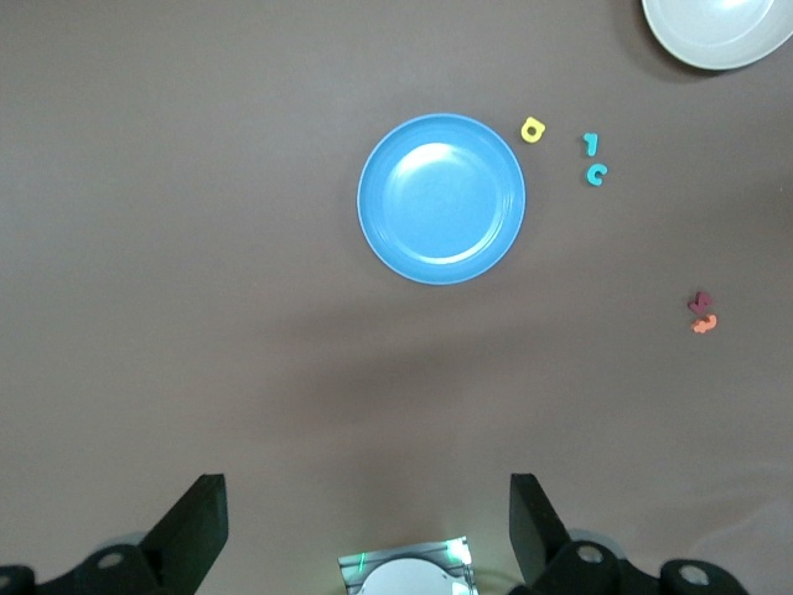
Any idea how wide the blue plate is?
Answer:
Around 198 millimetres across.
